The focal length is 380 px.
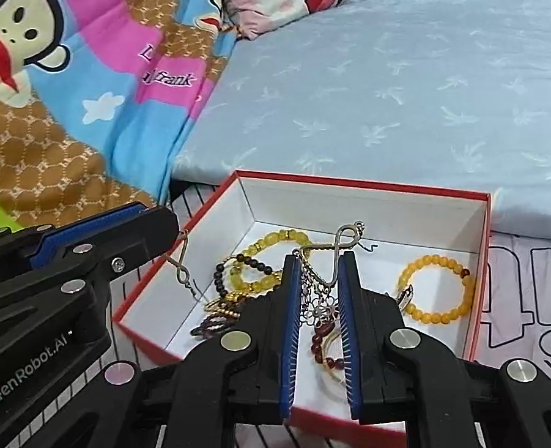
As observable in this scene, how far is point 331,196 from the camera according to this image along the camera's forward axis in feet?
1.051

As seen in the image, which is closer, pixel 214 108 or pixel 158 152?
pixel 158 152

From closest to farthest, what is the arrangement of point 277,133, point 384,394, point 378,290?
point 384,394
point 378,290
point 277,133

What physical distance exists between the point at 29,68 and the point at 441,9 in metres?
0.810

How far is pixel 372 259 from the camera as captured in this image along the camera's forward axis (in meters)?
0.317

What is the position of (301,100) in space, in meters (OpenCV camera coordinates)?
(0.034, -0.166, 0.491)

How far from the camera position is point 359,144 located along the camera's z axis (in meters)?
0.386

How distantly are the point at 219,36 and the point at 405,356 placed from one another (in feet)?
2.491

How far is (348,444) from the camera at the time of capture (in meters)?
0.209

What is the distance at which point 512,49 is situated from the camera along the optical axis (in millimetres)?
484

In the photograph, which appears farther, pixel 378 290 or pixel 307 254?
pixel 307 254

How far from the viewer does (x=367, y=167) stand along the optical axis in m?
0.357

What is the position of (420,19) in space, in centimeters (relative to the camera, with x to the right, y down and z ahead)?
(29.8, -42.4, 66.8)

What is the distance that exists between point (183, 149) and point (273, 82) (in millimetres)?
194

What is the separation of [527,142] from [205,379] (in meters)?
0.379

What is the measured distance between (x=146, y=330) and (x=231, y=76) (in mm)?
481

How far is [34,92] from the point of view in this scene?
402 mm

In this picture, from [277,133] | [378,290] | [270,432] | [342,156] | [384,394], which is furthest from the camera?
[277,133]

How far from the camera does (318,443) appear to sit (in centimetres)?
21.6

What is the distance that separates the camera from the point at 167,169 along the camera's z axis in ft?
1.507

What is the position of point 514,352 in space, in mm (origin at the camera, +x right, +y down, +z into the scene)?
(161, 96, 216)

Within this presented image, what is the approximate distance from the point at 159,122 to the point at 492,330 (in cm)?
46.0

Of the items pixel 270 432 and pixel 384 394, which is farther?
pixel 270 432
